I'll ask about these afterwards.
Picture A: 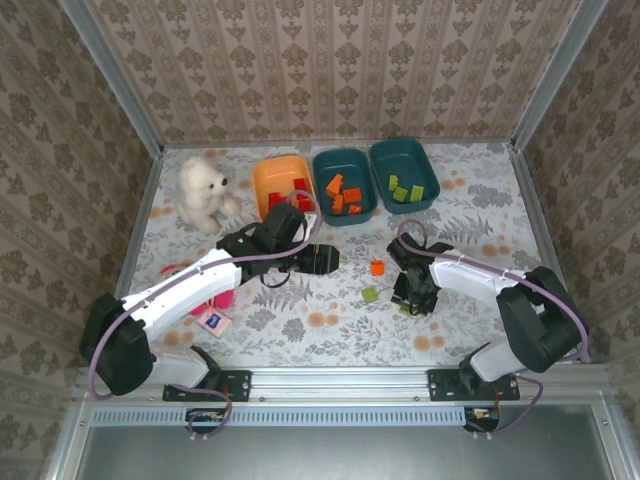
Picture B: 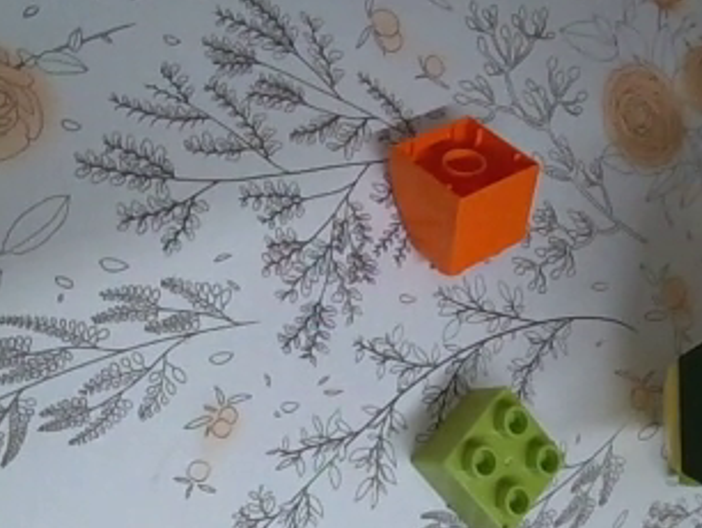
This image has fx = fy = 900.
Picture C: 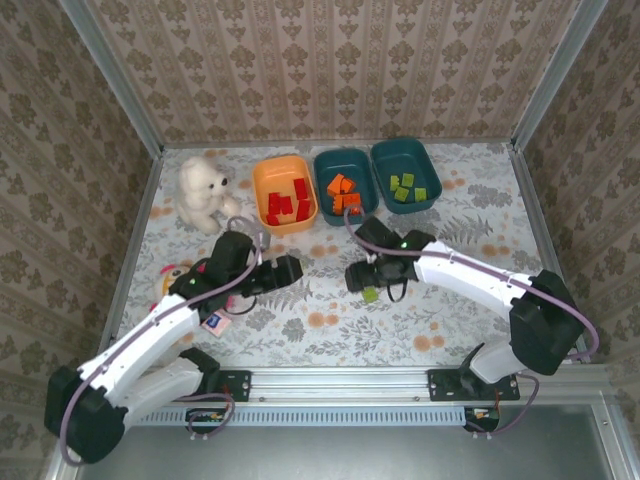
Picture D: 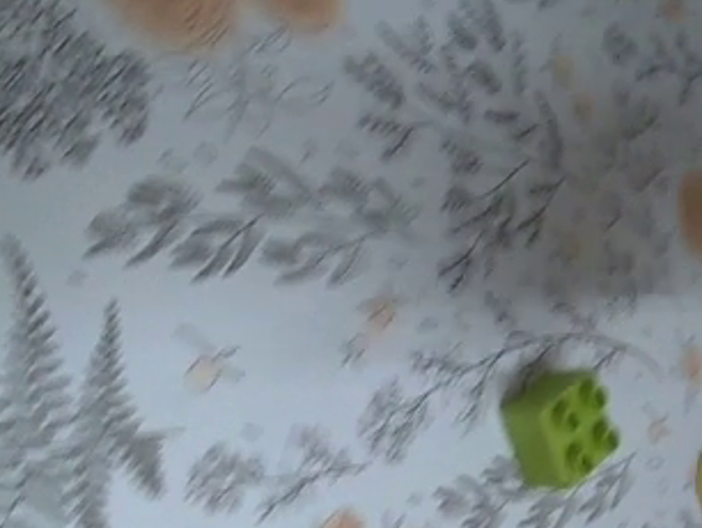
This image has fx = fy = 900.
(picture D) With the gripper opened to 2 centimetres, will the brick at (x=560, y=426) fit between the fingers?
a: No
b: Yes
a
